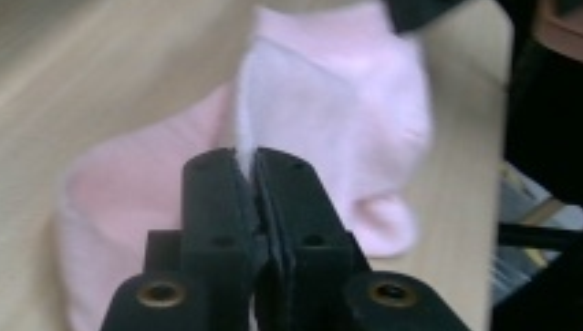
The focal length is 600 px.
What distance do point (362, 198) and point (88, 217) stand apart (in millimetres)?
102

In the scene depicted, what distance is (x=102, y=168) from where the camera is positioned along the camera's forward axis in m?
0.18

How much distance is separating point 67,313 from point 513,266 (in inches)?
58.49

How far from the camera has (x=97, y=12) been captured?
21.6 cm

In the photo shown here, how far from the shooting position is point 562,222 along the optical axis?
153.3 cm

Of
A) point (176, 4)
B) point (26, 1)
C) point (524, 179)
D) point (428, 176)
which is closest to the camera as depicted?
point (26, 1)

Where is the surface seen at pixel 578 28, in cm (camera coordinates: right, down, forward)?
(12.3, -6.0, 28.3)

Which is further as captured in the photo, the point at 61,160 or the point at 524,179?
the point at 524,179

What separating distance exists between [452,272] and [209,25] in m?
0.15

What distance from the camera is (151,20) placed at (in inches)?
9.16

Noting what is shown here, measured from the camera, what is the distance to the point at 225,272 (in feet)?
0.26

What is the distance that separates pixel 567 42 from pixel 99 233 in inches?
9.11

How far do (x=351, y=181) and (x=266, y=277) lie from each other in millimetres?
129

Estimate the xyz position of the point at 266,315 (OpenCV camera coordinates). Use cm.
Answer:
(-0.4, 2.2, 8.7)

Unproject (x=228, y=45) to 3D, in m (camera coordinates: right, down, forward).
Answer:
(-0.028, -0.052, 0.254)

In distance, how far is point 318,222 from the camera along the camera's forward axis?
0.284 feet

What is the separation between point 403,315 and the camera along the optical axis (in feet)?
0.23

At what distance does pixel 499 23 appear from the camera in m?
0.46

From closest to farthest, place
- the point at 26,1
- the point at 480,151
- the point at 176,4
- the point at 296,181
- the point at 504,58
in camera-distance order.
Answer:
1. the point at 296,181
2. the point at 26,1
3. the point at 176,4
4. the point at 480,151
5. the point at 504,58

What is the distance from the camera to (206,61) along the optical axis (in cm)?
24.0

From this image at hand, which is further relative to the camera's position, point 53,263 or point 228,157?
point 53,263

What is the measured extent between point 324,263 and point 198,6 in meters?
0.20

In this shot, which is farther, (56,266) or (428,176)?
(428,176)
